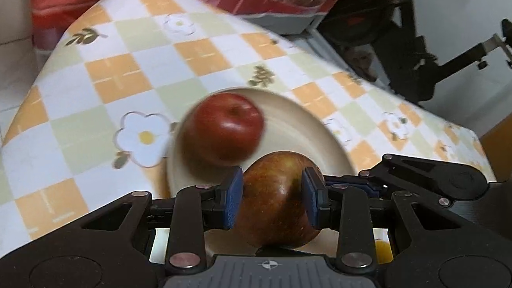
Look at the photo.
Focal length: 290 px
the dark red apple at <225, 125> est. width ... 6.1cm
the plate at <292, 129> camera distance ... 32.0cm
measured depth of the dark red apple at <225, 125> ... 21.6cm
